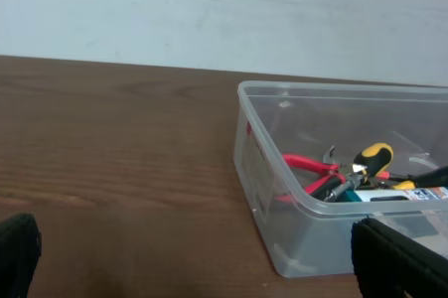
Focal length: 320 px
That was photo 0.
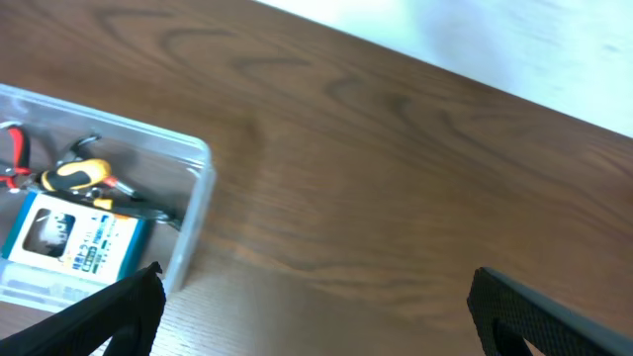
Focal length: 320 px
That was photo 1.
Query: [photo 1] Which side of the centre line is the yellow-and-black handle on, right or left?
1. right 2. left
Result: 2
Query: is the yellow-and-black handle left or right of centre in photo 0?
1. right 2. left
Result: 1
